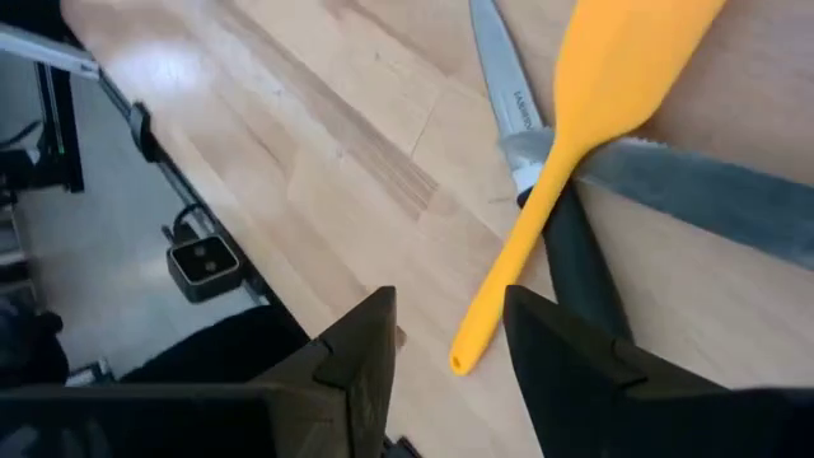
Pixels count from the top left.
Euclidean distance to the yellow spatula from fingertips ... 0.09 m.
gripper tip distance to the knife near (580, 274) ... 0.07 m.
